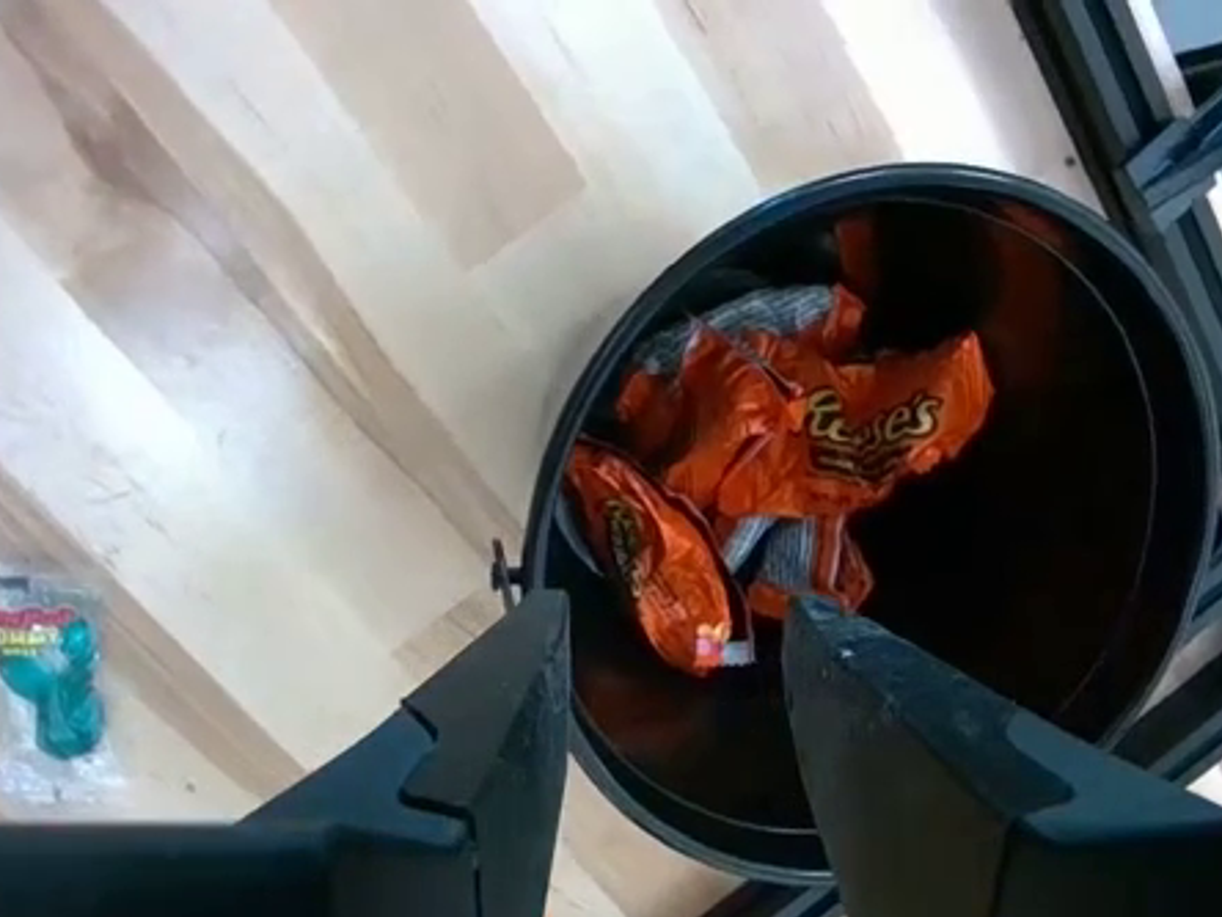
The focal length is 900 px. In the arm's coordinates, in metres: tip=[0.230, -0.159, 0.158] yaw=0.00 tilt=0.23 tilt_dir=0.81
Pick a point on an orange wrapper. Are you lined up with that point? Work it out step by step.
Orange wrapper: pixel (648, 532)
Spot straight below the gripper: (573, 468)
Error right in the image ≈ 0.020 m
Error up in the image ≈ -0.017 m
Image right, in the arm's axes = (cos(yaw), sin(yaw)) = (cos(0.00), sin(0.00)) = (1.000, 0.000)
Image up, in the arm's axes = (-sin(yaw), cos(yaw)) = (0.000, 1.000)
Move = error right * image right + error up * image up = 0.020 * (1.000, 0.000) + (-0.017) * (0.000, 1.000) = (0.020, -0.017) m
Goal = tip + move = (0.230, -0.159) + (0.020, -0.017) = (0.250, -0.176) m
Distance to move = sqrt(0.020^2 + (-0.017)^2) = 0.026 m
Lined up (within 0.02 m)? 0.026 >= 0.02, so no
